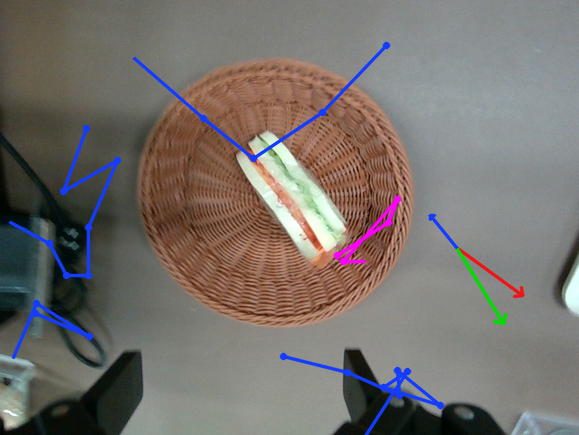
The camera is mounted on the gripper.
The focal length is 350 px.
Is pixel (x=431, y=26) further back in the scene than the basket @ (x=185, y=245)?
Nope.

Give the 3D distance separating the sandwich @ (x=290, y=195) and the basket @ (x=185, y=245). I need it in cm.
About 16.7 cm.

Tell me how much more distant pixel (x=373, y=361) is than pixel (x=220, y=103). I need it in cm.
About 13.4 cm.

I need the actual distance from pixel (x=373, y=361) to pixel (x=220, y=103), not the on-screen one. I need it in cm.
About 39.7 cm.

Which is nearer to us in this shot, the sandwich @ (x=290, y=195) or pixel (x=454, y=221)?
The sandwich @ (x=290, y=195).

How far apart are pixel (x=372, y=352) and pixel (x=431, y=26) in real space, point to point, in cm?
About 41.0 cm.

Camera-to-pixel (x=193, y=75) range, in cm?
About 38.7 cm.

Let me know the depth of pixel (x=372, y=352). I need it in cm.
About 49.3 cm.

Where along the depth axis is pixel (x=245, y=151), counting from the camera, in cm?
About 37.3 cm.

